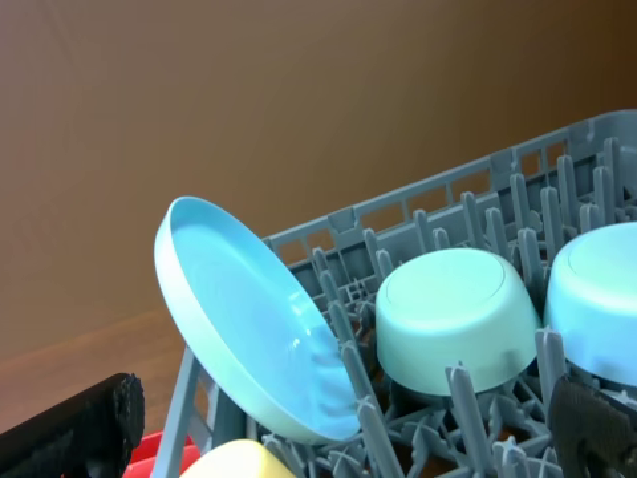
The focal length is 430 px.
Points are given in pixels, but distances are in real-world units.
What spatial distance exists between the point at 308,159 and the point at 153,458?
386 millimetres

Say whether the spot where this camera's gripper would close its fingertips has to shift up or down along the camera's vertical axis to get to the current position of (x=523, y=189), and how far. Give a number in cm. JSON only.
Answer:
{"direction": "up", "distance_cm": 8.4}

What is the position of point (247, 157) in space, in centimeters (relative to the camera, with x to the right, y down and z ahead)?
(-9.4, -10.9, 58.2)

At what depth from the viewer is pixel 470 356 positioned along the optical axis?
0.829 ft

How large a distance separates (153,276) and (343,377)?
0.418m

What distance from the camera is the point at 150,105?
55.2 cm

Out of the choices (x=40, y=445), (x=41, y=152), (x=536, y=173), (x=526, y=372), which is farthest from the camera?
(x=41, y=152)

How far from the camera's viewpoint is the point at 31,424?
71 mm

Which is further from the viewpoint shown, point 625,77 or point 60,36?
point 625,77

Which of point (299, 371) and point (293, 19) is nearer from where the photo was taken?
point (299, 371)

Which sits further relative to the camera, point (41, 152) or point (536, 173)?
point (41, 152)

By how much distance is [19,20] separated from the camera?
511mm

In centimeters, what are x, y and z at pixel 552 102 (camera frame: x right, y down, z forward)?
(32.6, -18.9, 57.6)

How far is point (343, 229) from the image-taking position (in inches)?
18.37

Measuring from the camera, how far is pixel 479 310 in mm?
256

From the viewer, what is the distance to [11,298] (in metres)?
0.639

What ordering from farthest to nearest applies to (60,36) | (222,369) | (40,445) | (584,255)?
1. (60,36)
2. (584,255)
3. (222,369)
4. (40,445)

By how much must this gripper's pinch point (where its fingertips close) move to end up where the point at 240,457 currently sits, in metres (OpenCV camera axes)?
(-0.039, 0.060, 0.094)

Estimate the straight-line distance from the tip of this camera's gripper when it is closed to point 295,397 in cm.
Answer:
18.1

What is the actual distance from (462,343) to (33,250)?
0.602m

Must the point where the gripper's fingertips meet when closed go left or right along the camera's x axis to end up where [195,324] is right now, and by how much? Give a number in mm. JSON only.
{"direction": "left", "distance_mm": 60}

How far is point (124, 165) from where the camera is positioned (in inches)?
22.75

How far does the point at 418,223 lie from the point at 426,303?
151 mm

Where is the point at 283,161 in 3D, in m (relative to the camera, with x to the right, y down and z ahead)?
(-0.047, -0.105, 0.587)

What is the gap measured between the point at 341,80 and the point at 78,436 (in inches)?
21.17

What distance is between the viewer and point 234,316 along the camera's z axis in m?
0.280

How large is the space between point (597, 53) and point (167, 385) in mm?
679
